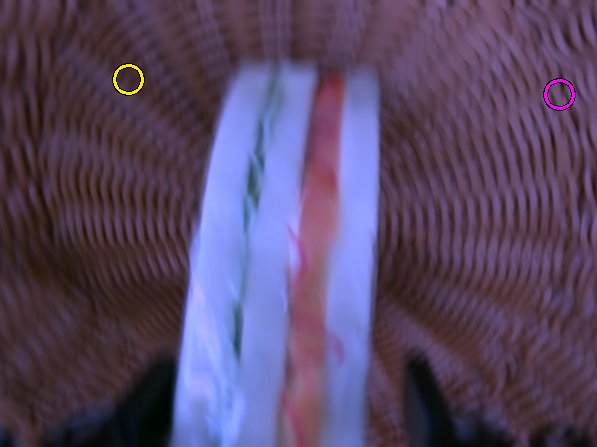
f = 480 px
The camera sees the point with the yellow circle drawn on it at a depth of eighteen centimetres.
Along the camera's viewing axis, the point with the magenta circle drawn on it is seventeen centimetres out.
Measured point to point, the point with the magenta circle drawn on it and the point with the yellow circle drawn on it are sixteen centimetres apart.
